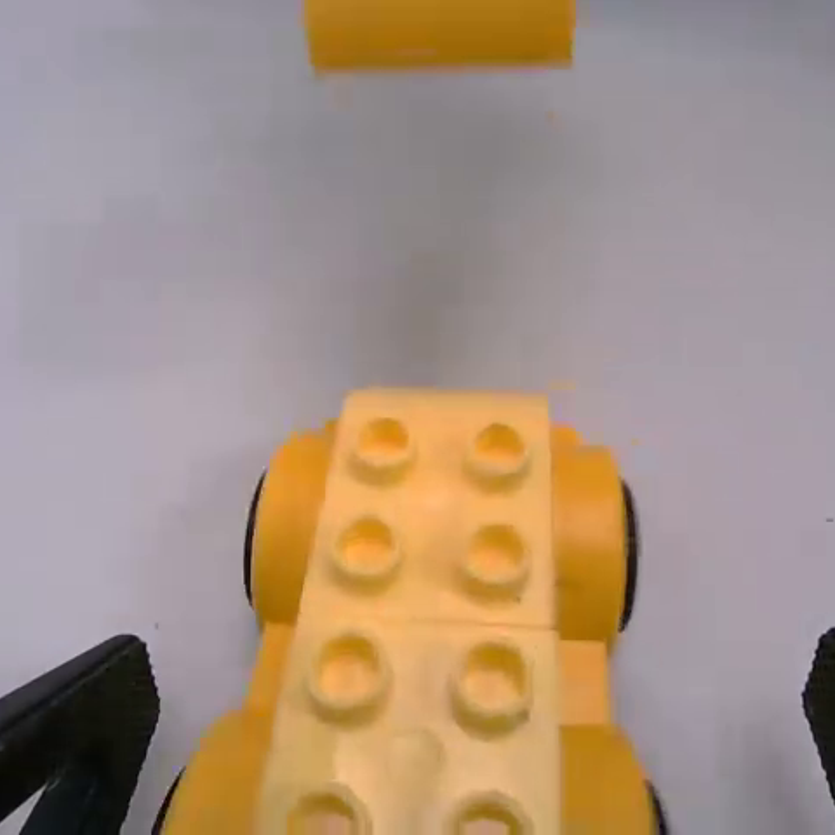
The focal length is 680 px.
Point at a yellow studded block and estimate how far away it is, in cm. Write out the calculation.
Location: (416, 729)
Edge pixels: (275, 724), (557, 724)
Size in pixels = 557 - 275 = 282 px
Real size ≈ 3.2 cm
Distance = focal length · real size / size in pixels = 680 · 3.2 / 282 = 7.7 cm
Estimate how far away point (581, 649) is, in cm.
9.9
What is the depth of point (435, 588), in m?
0.087
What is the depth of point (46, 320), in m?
0.172
